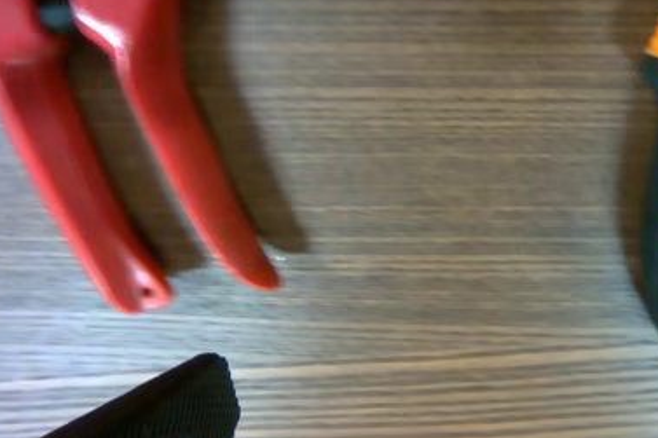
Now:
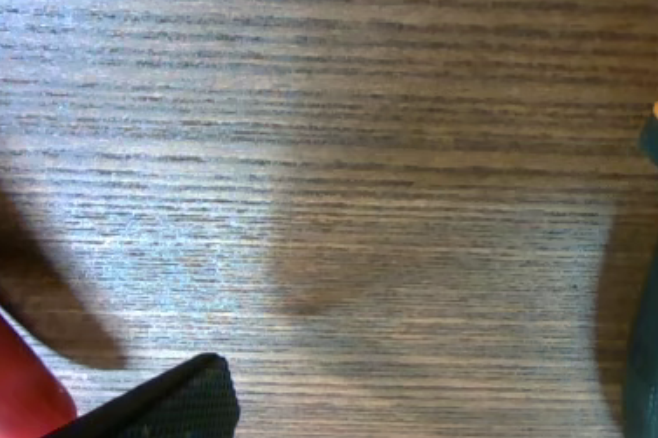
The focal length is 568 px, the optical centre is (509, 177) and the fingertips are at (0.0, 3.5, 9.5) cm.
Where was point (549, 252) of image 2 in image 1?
[588, 156]
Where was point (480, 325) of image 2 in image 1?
[544, 211]
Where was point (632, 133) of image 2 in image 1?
[636, 73]
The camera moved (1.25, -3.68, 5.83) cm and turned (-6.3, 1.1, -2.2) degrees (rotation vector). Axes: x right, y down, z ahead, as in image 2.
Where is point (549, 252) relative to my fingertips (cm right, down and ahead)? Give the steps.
Same point in image 1: (588, 156)
Lens distortion: small
With the camera's turn undone = (588, 156) rotated by (6.3, -1.1, 2.2) degrees = (580, 96)
Parallax in y = 96 − 252 = -156 px
Pixels from centre = 96 − 177 = -81 px
Depth = (focal length × move down − pixels from centre × move ahead) ÷ parallax = (568 × (-3.68) − (-81) × 5.83) ÷ (-156) = (-2090.24 − (-472.23)) ÷ (-156) = -1618.01 ÷ (-156) = 10.4 cm
Right of the camera = (x − centre x) × depth ÷ focal length = (549 − 509) × 10.4 ÷ 568 = 0.7 cm
Down from the camera = (y − centre y) × depth ÷ focal length = (252 − 177) × 10.4 ÷ 568 = 1.4 cm
From the fingertips = (right, down, depth) − fingertips = (0.7, 1.4, 10.4) − (0.0, 3.5, 9.5) = (0.7, -2.1, 0.9) cm
Is that point where the fingertips would close? no
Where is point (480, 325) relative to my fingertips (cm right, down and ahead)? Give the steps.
Same point in image 1: (544, 211)
Lens distortion: small
With the camera's turn undone = (544, 211) rotated by (6.3, -1.1, 2.2) degrees = (533, 150)
Parallax in y = 150 − 325 = -175 px
Pixels from centre = 150 − 177 = -27 px
Depth = (focal length × move down − pixels from centre × move ahead) ÷ parallax = (568 × (-3.68) − (-27) × 5.83) ÷ (-175) = (-2090.24 − (-157.41)) ÷ (-175) = -1932.83 ÷ (-175) = 11.0 cm
Right of the camera = (x − centre x) × depth ÷ focal length = (480 − 509) × 11.0 ÷ 568 = -0.6 cm
Down from the camera = (y − centre y) × depth ÷ focal length = (325 − 177) × 11.0 ÷ 568 = 2.9 cm
From the fingertips = (right, down, depth) − fingertips = (-0.6, 2.9, 11.0) − (0.0, 3.5, 9.5) = (-0.6, -0.6, 1.5) cm
Is that point where the fingertips would close? no
